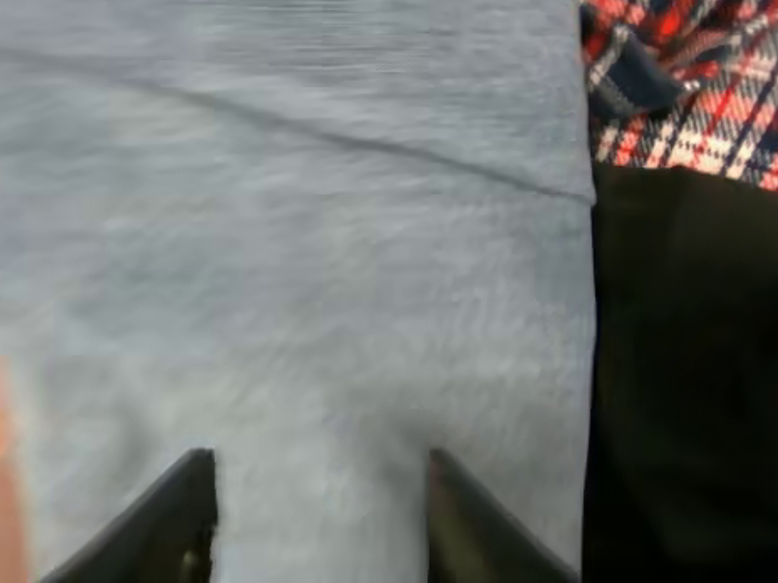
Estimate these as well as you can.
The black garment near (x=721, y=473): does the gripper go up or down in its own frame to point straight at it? Down
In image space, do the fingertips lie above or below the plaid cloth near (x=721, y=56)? Below
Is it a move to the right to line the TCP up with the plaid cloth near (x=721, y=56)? Yes
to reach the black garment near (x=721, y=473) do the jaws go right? Yes
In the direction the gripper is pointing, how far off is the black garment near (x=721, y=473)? 36 mm
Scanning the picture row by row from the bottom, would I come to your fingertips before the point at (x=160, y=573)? No
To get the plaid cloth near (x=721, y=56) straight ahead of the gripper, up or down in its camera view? Up
